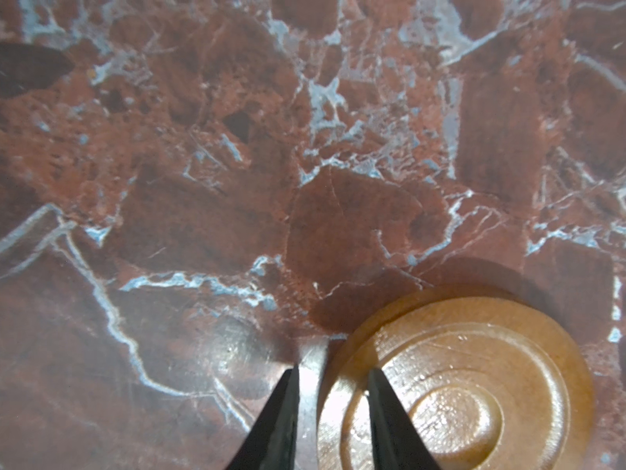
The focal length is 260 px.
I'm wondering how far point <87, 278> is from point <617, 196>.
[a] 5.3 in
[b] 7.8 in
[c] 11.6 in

b

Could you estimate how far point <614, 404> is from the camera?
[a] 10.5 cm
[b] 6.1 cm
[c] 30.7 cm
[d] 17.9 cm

a

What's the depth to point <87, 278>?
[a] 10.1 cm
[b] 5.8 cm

a

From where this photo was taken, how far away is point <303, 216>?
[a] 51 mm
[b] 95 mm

b

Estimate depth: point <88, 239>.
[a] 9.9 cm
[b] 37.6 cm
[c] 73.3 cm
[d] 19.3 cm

a

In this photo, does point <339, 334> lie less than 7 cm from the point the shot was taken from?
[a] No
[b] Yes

a

